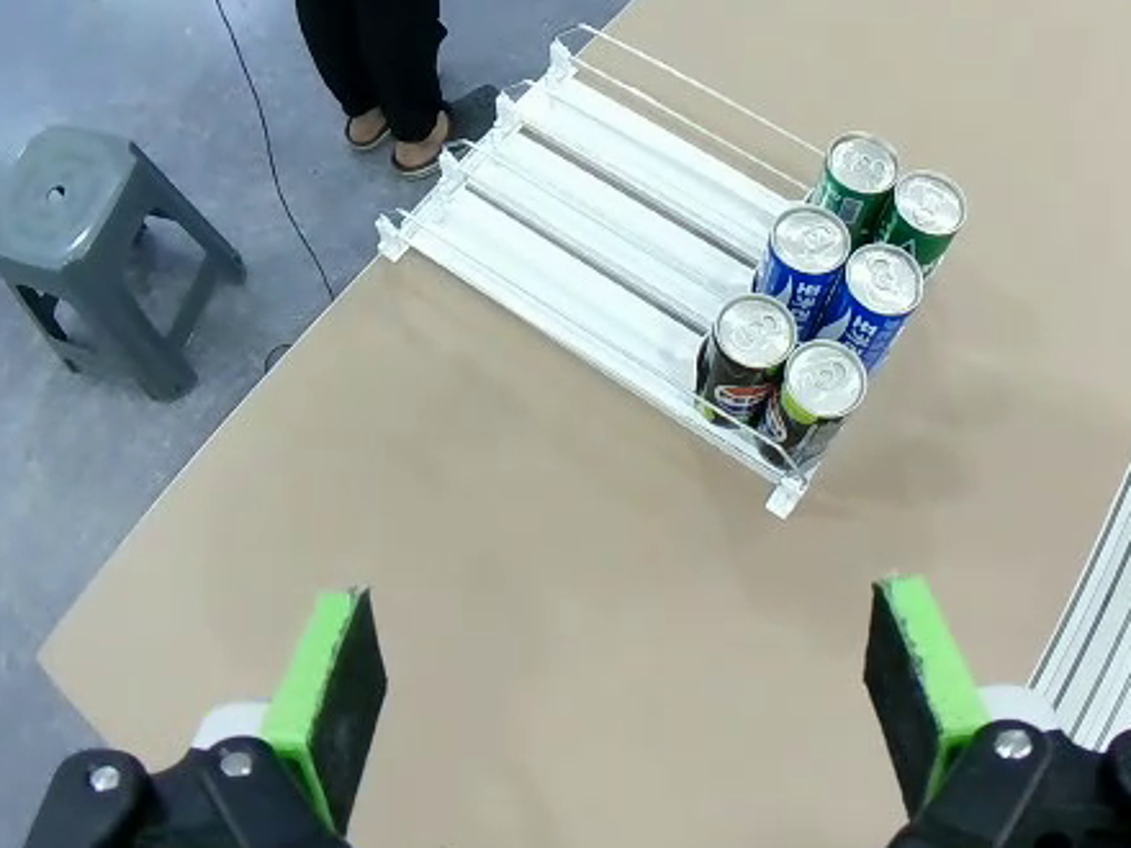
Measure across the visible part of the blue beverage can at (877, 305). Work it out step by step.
Physical size: about 4.7 cm
Edges: (840, 282), (904, 321)
Size in the image = sqrt((904 - 840)^2 + (321 - 282)^2) = 75 px
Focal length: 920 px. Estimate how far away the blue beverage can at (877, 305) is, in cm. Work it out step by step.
Distance from the camera = focal length * physical size / size in the image = 920 * 4.7 / 75 = 57.7 cm
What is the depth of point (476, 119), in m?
1.889
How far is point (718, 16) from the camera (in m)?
0.849
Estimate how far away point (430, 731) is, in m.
0.565
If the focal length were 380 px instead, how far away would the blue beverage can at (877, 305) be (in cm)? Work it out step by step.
Distance from the camera = focal length * physical size / size in the image = 380 * 4.7 / 75 = 23.8 cm
